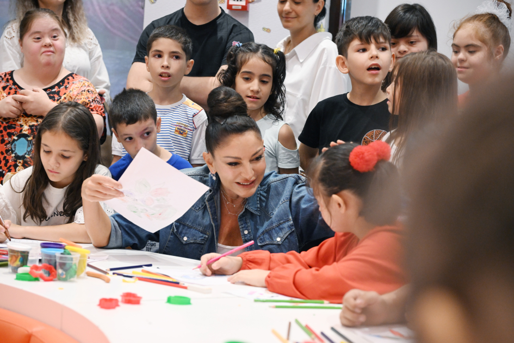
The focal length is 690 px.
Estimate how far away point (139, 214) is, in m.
1.885
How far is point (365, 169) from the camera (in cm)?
159.5
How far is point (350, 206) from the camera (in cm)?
163.3
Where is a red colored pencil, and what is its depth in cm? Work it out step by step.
Position in the image: (161, 282)
Edges: (136, 277), (187, 287)
Size in pixels = √((187 - 136)² + (287 - 277)²) = 52 px
Physical size ≈ 12.1 cm
Depth = focal length · physical size / size in pixels = 690 · 12.1 / 52 = 160.6 cm
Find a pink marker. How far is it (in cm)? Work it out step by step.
Position in the image: (225, 254)
Edges: (192, 269), (253, 242)
Size in pixels = √((253 - 192)² + (269 - 242)²) = 67 px
Physical size ≈ 16.6 cm
Depth = focal length · physical size / size in pixels = 690 · 16.6 / 67 = 171.0 cm
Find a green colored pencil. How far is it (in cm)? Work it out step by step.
Position in the image: (292, 301)
Edges: (253, 300), (329, 302)
Size in pixels = √((329 - 253)² + (302 - 300)²) = 76 px
Physical size ≈ 16.5 cm
Depth = focal length · physical size / size in pixels = 690 · 16.5 / 76 = 149.8 cm
